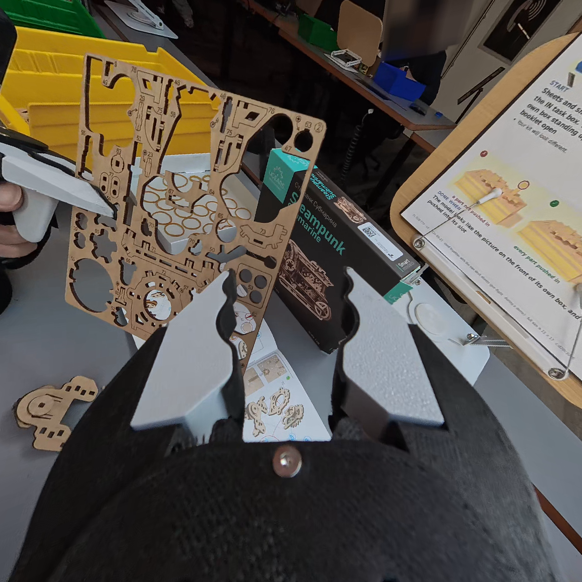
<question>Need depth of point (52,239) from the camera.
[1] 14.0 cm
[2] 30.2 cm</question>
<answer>2</answer>
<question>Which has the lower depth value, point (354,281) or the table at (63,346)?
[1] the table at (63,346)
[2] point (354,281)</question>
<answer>2</answer>
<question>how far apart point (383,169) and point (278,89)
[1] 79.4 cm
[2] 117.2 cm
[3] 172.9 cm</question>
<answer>3</answer>
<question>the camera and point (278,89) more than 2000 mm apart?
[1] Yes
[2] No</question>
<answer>1</answer>
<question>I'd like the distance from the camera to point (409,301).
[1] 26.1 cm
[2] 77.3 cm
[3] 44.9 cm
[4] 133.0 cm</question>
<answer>3</answer>
